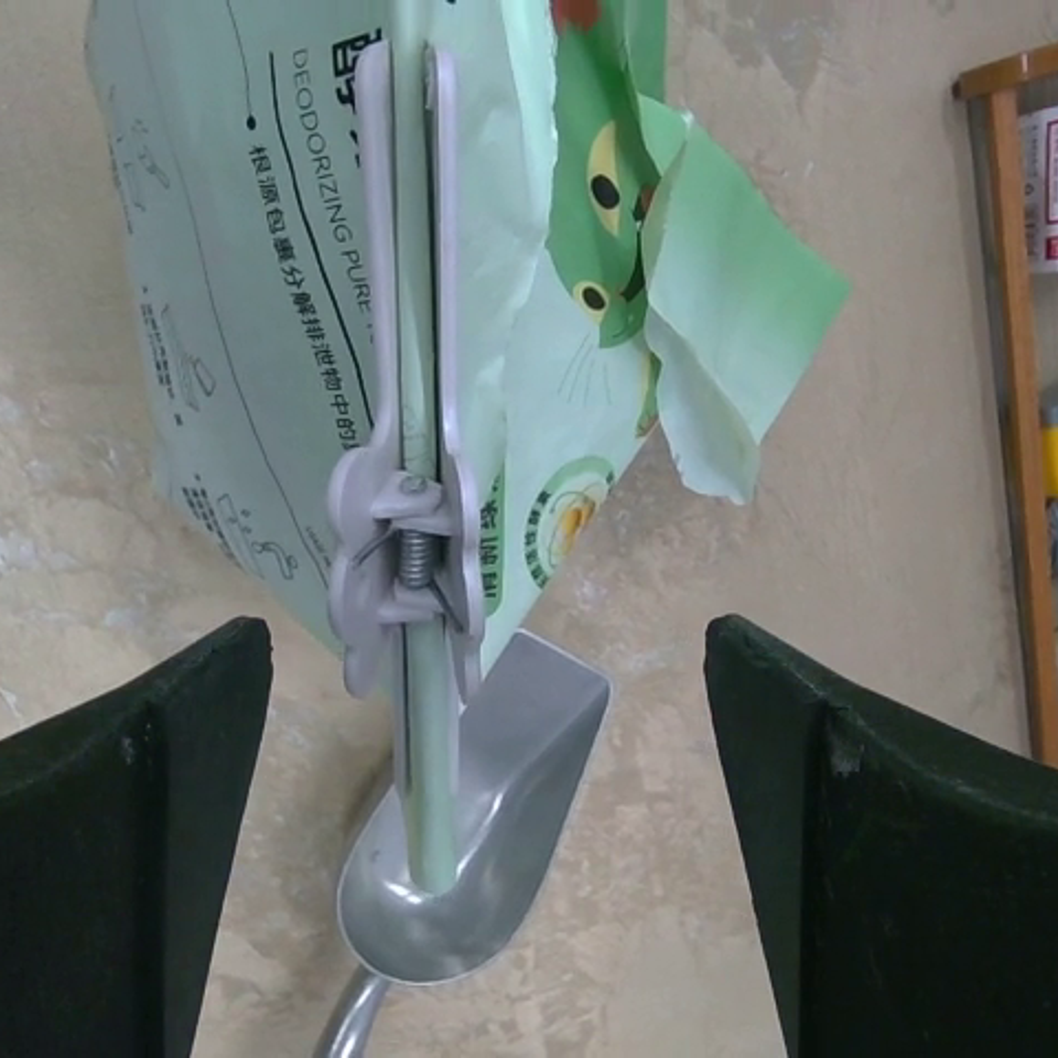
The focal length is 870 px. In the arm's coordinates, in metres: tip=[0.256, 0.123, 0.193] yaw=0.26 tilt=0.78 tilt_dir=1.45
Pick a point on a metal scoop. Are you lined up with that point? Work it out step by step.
Metal scoop: pixel (530, 728)
Going straight down, the gripper lands at: (486, 632)
Offset right in the image ≈ 0.079 m
Offset up in the image ≈ -0.095 m
Image right, in the arm's axes = (cos(yaw), sin(yaw)) = (cos(0.26), sin(0.26)) = (0.966, 0.257)
Image up, in the arm's axes = (-sin(yaw), cos(yaw)) = (-0.257, 0.966)
Move = offset right · image right + offset up · image up = 0.079 · (0.966, 0.257) + (-0.095) · (-0.257, 0.966) = (0.101, -0.071) m
Target = tip + move = (0.256, 0.123) + (0.101, -0.071) = (0.357, 0.052) m
Distance to move = √(0.101² + (-0.071)²) = 0.123 m
Lined up (within 0.02 m)? 0.123 ≥ 0.02, so no
